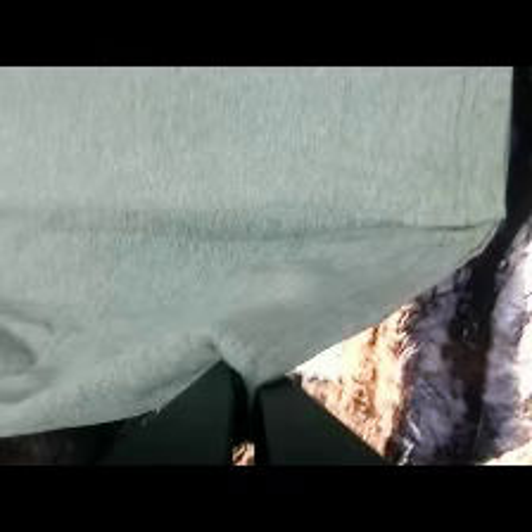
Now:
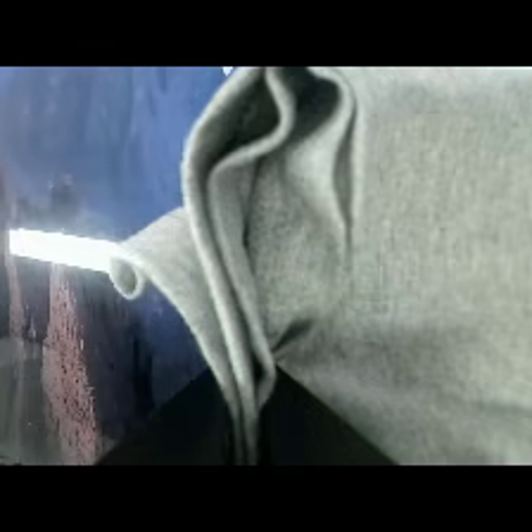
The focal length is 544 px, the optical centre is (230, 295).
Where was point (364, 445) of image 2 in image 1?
on the gripper
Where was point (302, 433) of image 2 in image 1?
on the gripper
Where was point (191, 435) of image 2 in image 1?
on the gripper
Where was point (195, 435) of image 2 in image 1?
on the gripper
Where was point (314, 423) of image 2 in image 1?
on the gripper
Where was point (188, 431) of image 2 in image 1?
on the gripper
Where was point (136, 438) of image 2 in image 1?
on the gripper
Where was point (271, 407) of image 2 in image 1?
on the gripper
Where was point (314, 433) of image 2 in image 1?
on the gripper
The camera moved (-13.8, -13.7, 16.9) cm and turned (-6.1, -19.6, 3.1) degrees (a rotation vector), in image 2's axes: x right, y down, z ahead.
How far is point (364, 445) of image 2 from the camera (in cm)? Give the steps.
In image 1: it moves with the camera, so can't triangulate
Depth ≈ 12.9 cm
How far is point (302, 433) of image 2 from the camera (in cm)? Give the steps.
In image 1: it moves with the camera, so can't triangulate
Depth ≈ 13.5 cm
